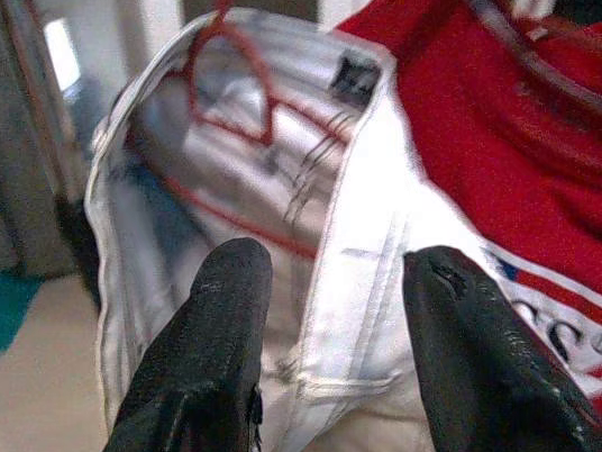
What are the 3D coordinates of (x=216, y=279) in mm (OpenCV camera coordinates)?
(-15, 9, 79)

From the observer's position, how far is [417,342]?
0.310ft

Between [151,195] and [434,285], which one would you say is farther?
[151,195]

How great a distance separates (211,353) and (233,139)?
0.23m

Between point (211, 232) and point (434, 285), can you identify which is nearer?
point (434, 285)

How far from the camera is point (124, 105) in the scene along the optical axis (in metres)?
0.27

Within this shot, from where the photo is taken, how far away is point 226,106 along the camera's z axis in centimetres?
27.9

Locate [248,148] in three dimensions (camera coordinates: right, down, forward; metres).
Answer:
(-0.033, -0.048, 0.282)

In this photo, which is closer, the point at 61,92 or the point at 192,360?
the point at 192,360

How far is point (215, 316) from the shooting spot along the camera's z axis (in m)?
0.07

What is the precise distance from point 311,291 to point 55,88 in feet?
0.63

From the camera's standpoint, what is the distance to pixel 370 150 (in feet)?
0.67

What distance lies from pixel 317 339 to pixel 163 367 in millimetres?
132

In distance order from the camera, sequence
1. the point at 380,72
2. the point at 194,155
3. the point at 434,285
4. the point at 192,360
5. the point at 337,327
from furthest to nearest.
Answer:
the point at 194,155 > the point at 380,72 > the point at 337,327 > the point at 434,285 > the point at 192,360

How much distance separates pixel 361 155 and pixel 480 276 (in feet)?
0.41

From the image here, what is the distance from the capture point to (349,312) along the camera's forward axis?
188 millimetres

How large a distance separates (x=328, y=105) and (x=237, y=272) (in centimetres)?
20.1

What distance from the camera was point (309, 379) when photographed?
196 millimetres

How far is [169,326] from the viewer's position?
0.07 metres

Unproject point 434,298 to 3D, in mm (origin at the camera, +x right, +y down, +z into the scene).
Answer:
(25, 13, 85)

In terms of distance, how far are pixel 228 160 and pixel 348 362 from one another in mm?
156

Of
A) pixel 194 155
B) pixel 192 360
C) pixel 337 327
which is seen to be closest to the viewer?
pixel 192 360

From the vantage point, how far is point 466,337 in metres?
0.07
